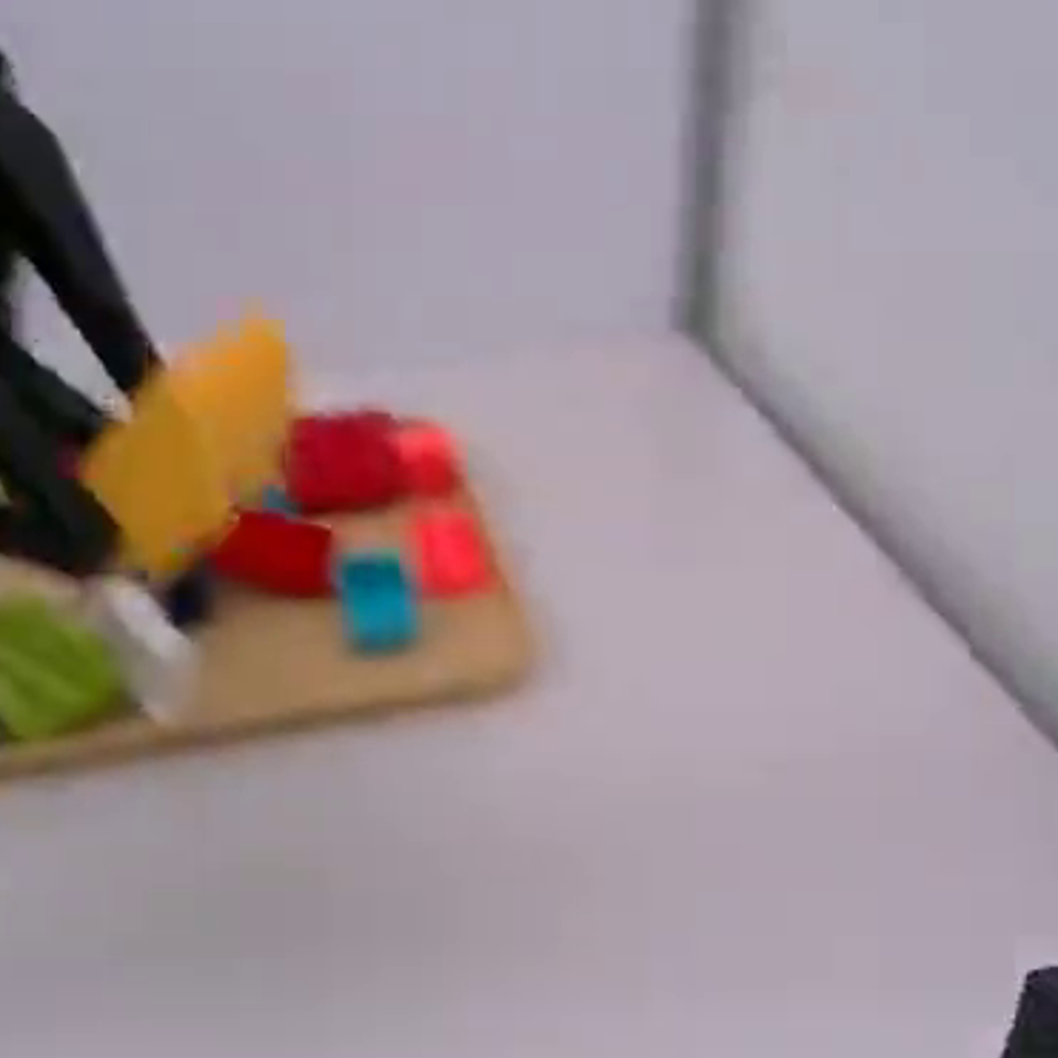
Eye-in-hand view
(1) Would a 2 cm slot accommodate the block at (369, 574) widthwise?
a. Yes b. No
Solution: b
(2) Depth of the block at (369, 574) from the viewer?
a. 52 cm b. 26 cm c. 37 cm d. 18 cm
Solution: a
